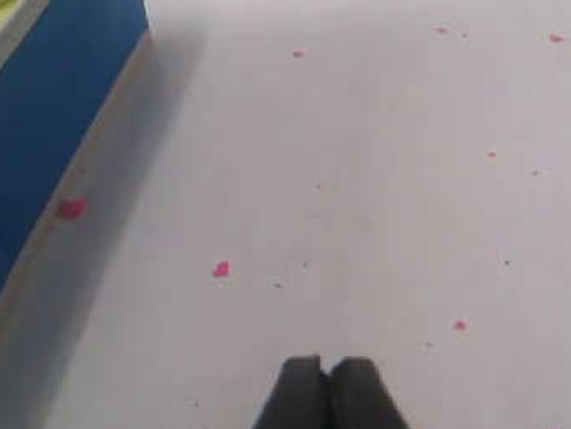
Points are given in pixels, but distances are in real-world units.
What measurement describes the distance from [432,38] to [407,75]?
0.121 feet

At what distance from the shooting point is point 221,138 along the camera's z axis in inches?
14.65

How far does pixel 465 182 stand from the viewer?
0.33m

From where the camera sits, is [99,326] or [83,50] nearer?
[99,326]

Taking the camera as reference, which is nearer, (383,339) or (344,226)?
(383,339)

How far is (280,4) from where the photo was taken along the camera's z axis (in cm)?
46.6

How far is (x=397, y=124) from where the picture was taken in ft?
1.20

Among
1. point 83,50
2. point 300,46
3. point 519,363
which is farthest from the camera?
point 300,46

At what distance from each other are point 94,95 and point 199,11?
11.6 centimetres

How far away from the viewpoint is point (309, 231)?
0.32 m

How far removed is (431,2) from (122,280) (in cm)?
24.2

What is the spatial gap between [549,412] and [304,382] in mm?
163

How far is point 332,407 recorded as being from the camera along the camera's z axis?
99 millimetres

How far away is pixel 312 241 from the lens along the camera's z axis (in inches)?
12.41

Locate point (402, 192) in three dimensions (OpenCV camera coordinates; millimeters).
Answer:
(47, -9, 332)

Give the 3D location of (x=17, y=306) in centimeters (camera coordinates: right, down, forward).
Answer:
(-9.6, 3.3, 30.5)

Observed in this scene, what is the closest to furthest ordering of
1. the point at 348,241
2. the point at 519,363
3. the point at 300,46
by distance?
1. the point at 519,363
2. the point at 348,241
3. the point at 300,46

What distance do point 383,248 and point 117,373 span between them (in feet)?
0.34

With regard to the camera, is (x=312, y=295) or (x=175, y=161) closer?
(x=312, y=295)

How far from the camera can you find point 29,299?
30.7cm

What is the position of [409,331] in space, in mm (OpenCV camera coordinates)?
(41, 39, 277)

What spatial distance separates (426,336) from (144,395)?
93 millimetres

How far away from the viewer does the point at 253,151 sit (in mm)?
362
